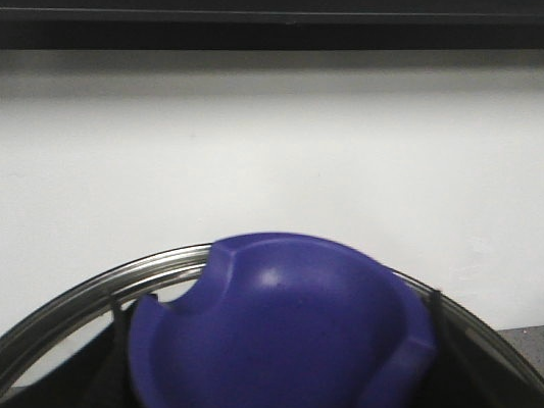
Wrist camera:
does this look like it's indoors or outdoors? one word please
indoors

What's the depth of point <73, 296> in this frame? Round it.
~18 cm.

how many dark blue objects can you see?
just one

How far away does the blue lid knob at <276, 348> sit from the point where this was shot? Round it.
~11 cm.

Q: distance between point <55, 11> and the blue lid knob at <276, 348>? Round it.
~24 cm.

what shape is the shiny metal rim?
curved, like a ring

